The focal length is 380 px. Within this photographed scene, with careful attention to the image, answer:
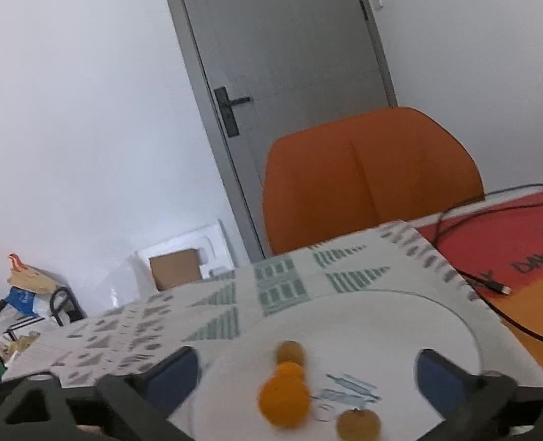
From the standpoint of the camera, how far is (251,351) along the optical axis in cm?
30.4

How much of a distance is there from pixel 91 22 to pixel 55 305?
1.389 metres

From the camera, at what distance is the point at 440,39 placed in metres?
1.069

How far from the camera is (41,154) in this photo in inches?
64.49

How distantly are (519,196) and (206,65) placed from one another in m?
1.425

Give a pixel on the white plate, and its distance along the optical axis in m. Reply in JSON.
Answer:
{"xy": [421, 332], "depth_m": 0.262}

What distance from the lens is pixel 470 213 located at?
50.5 centimetres

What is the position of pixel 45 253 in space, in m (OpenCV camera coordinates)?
(-1.224, 0.141, 1.762)

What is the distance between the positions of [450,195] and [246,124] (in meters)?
1.116

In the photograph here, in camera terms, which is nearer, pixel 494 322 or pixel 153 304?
pixel 494 322

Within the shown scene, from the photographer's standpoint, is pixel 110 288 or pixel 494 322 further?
pixel 110 288

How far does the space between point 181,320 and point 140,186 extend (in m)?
1.380

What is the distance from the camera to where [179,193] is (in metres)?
1.725

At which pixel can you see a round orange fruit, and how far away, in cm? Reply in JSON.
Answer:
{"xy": [283, 401], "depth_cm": 23.3}

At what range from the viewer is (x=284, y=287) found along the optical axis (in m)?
0.453

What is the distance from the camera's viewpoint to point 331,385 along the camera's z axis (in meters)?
0.266

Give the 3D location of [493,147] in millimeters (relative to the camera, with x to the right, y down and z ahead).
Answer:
(668, -240, 997)

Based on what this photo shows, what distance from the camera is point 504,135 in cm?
91.7

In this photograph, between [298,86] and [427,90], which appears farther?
[298,86]
